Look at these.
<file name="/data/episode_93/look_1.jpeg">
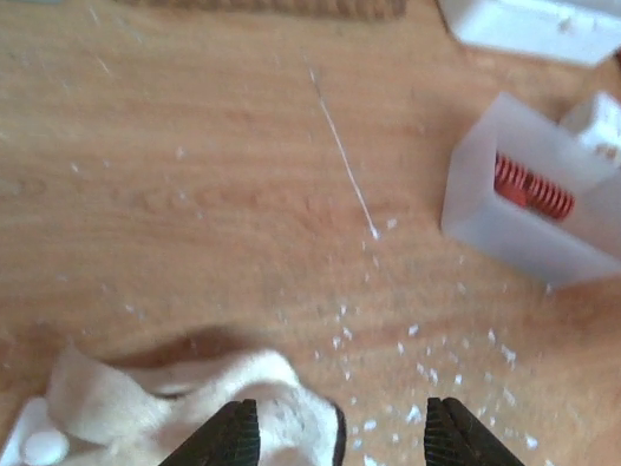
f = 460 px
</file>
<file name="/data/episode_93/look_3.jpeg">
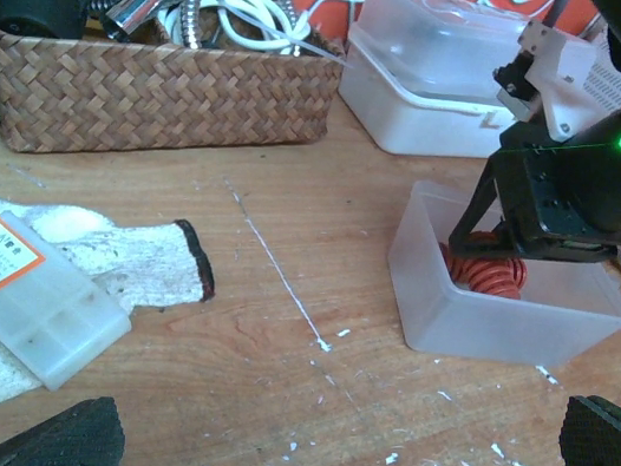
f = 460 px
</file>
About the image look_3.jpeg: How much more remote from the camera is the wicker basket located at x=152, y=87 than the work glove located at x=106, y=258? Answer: 63 millimetres
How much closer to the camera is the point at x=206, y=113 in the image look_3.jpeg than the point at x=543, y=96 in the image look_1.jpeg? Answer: 148 millimetres
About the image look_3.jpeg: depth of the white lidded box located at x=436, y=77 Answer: 447 millimetres
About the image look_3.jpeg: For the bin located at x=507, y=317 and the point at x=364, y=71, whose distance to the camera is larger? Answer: the point at x=364, y=71
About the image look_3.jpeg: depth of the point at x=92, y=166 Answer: 352 millimetres
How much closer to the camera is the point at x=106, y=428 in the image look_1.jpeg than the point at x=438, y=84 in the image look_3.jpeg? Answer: 259 millimetres
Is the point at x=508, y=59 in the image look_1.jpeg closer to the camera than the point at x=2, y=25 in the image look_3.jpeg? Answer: no
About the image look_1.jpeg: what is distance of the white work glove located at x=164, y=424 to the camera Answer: 202 millimetres
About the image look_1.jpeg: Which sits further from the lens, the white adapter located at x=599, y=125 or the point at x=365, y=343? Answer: the white adapter located at x=599, y=125
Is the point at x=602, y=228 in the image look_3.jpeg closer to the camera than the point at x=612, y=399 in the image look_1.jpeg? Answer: yes
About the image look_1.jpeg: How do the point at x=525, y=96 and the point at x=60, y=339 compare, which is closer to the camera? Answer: the point at x=60, y=339
